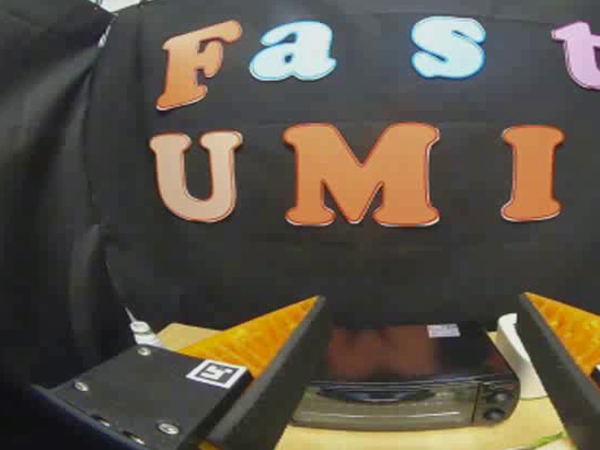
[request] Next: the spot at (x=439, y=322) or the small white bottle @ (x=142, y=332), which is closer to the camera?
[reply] The small white bottle @ (x=142, y=332)
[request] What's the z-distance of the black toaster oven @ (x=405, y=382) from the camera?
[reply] Roughly 0.420 m
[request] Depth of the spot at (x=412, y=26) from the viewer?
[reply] Roughly 0.739 m
